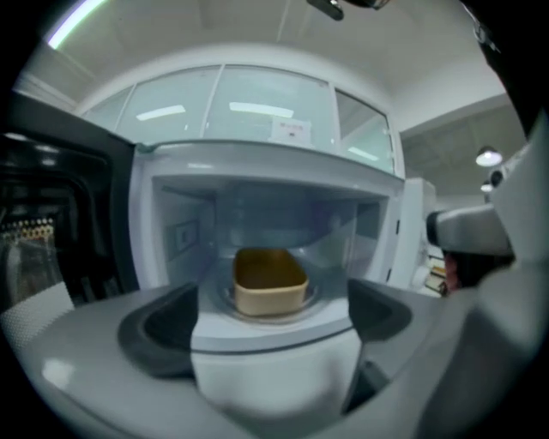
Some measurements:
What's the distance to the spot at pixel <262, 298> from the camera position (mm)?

around 154 millimetres

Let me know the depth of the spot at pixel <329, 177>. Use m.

around 0.118 metres

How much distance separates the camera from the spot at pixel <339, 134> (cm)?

around 93.8 centimetres

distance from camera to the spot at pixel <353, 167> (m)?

around 0.122 metres

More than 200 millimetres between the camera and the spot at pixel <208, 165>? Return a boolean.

false

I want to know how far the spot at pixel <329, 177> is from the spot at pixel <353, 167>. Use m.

around 0.035 metres

